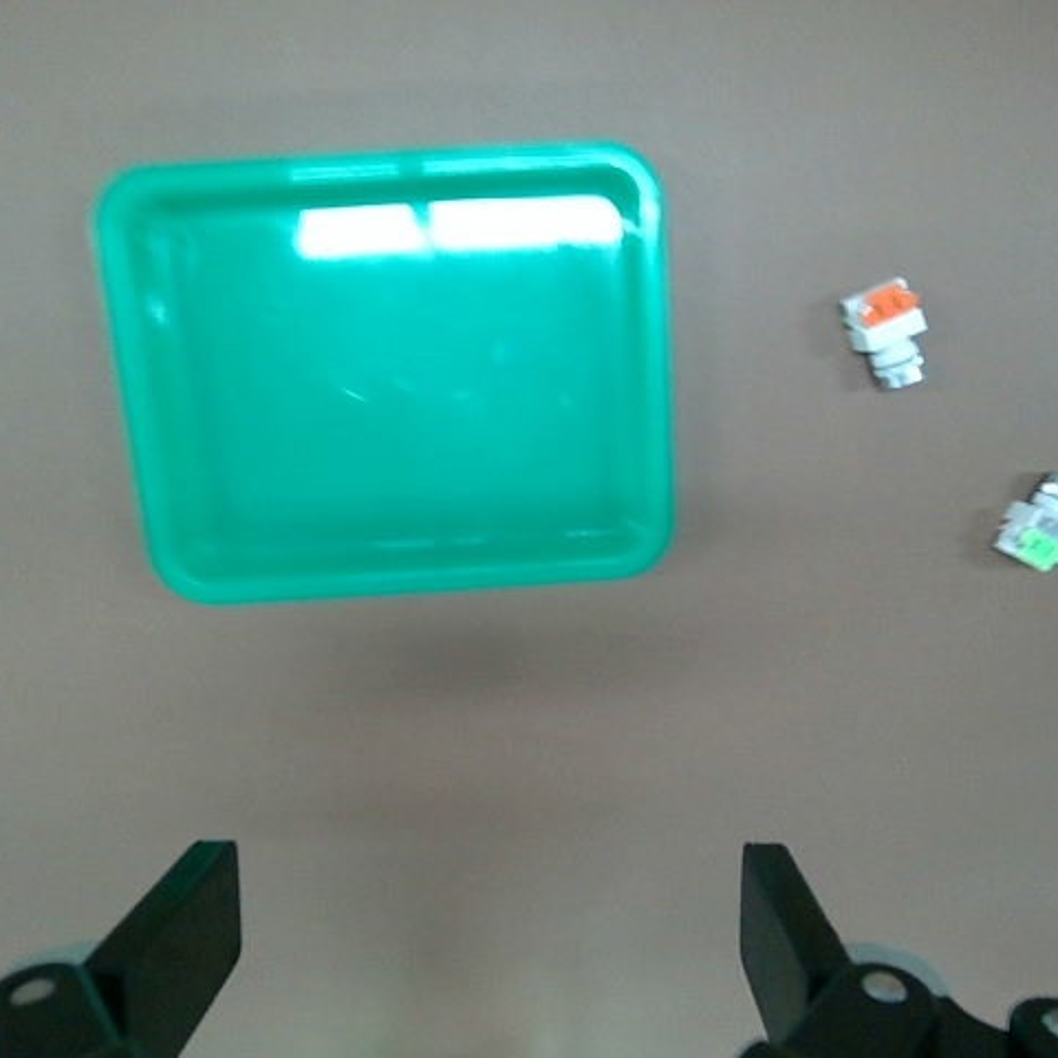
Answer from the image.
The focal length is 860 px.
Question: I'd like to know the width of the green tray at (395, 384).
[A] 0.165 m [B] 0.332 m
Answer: [B]

